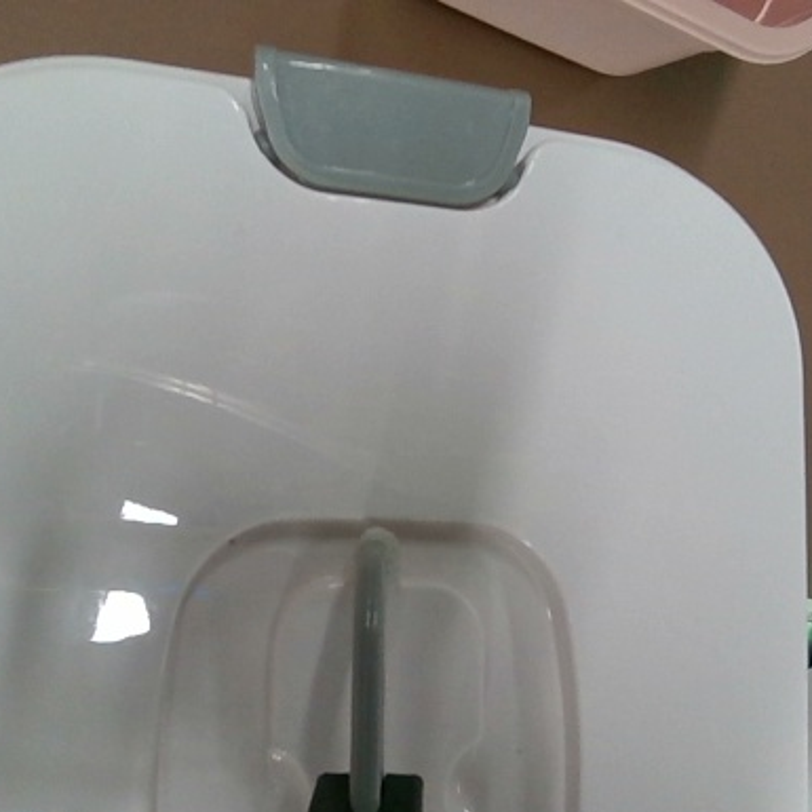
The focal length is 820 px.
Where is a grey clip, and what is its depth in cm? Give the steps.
Pixel: (353, 127)
Opposite edges: (258, 112), (518, 157)
Span in the image = √((518 - 258)² + (157 - 112)²) = 264 px
Real span ≈ 5.5 cm
Distance from the camera = focal length × real span / span in the image = 820 × 5.5 / 264 = 17.1 cm
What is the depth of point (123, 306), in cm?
17.3
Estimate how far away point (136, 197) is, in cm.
16.5
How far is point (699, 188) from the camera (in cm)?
18.7
